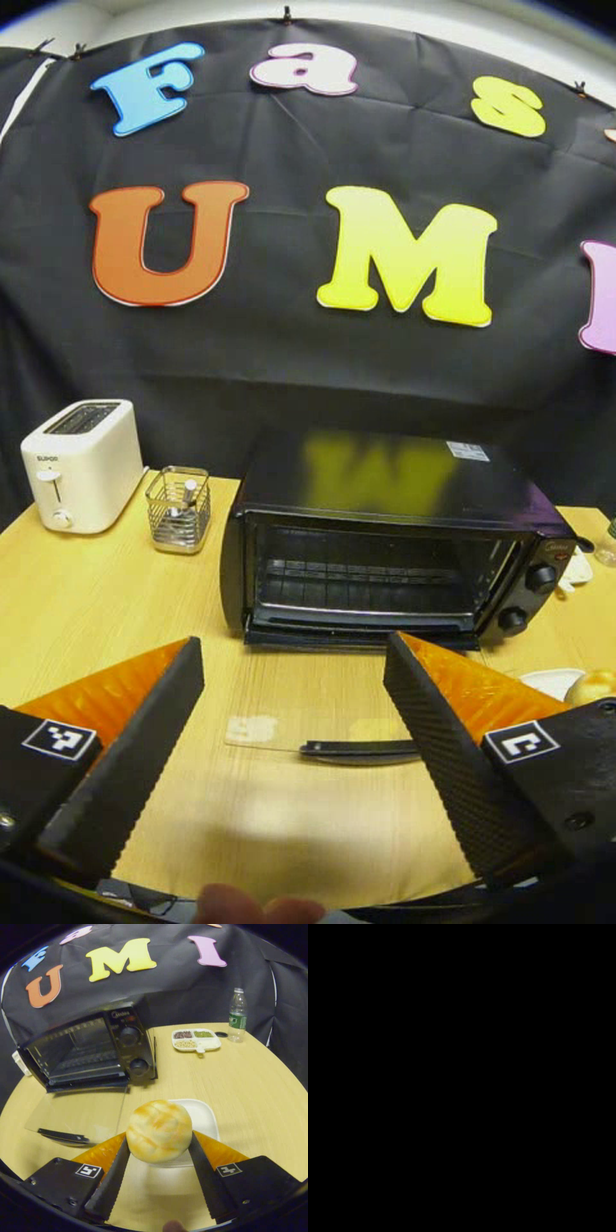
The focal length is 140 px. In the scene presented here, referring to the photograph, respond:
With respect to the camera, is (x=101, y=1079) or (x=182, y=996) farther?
(x=182, y=996)

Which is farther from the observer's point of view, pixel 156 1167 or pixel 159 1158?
pixel 156 1167

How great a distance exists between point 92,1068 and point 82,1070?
2.9 cm

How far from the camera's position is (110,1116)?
27.0 centimetres

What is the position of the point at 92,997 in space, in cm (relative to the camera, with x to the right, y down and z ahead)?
(-32.5, -47.6, 53.7)

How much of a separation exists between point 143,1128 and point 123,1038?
0.182 metres

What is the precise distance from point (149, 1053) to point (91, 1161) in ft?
0.767

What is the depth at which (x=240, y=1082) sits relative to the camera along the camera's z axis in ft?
0.893

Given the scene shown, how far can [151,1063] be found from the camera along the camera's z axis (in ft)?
0.941

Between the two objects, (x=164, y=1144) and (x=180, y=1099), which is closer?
(x=164, y=1144)

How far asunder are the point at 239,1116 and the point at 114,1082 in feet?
0.940

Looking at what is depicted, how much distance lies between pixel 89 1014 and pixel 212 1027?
1.577ft

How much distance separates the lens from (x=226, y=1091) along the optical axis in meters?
0.265

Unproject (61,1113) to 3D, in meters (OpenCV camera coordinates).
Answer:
(-0.250, 0.105, 0.293)

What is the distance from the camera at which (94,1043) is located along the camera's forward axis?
472mm

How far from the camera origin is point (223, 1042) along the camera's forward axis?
1.335 ft

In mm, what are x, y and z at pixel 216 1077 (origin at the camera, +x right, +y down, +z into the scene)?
(147, -2, 301)

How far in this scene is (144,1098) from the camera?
294 millimetres

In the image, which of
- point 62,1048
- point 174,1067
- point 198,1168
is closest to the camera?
point 198,1168

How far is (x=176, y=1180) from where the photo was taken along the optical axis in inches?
5.89

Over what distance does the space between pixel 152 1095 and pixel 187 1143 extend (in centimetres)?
19.1

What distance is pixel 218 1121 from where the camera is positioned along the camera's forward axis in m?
0.217

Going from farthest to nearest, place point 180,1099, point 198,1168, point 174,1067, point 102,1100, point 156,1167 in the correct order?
point 174,1067, point 102,1100, point 180,1099, point 156,1167, point 198,1168
